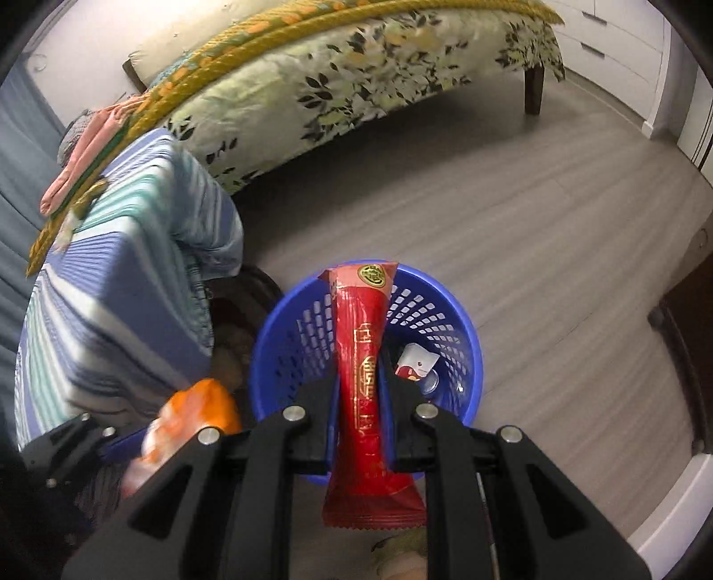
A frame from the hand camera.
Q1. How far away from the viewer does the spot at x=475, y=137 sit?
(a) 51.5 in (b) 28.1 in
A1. b

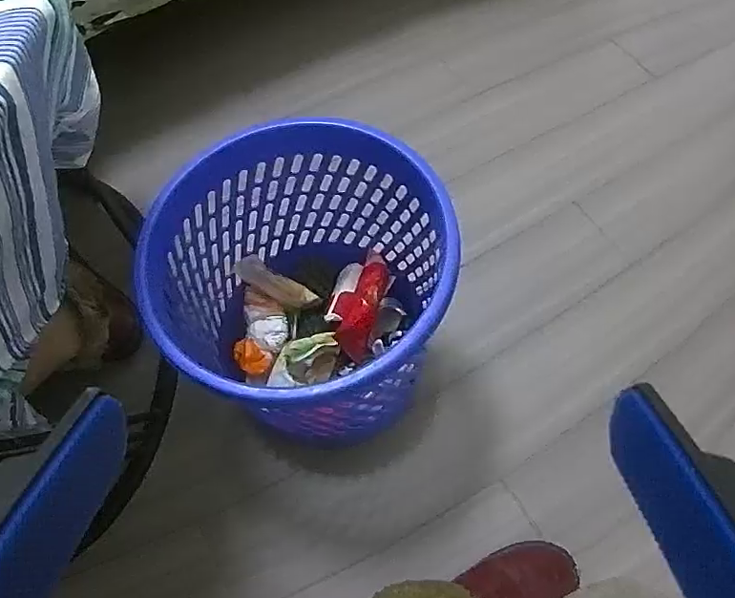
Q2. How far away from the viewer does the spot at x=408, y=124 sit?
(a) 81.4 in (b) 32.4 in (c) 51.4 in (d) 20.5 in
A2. b

